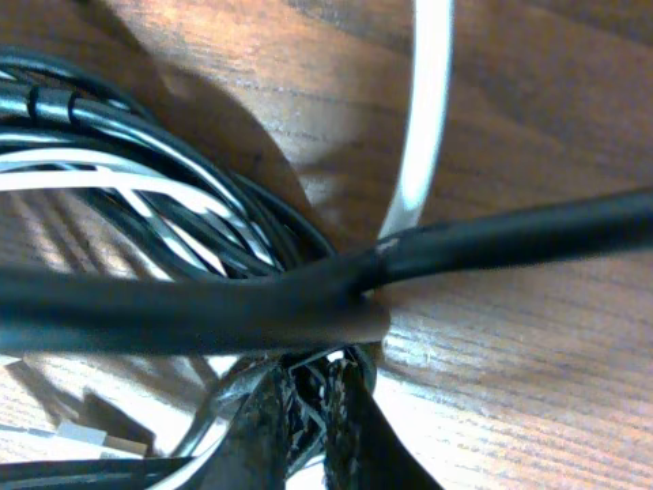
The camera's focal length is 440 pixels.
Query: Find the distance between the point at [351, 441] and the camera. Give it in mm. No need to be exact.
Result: 65 millimeters.
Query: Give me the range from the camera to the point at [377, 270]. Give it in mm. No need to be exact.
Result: 98 millimeters.
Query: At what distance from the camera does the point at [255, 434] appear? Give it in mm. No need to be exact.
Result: 69 millimeters.
